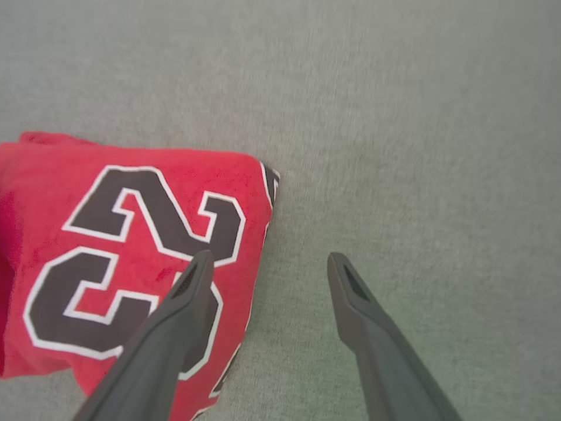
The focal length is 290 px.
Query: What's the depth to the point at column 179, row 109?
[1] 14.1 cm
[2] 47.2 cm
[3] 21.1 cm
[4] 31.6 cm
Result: [3] 21.1 cm
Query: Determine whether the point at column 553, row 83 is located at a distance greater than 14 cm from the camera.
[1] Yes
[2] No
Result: [1] Yes
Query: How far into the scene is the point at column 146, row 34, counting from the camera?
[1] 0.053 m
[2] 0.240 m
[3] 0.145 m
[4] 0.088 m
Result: [2] 0.240 m
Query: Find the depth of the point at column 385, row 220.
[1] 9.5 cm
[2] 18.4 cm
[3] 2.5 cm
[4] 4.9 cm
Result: [2] 18.4 cm
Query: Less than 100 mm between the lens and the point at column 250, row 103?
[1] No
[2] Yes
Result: [1] No
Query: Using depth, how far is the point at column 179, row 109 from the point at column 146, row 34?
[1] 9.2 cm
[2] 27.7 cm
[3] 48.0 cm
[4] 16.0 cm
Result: [1] 9.2 cm
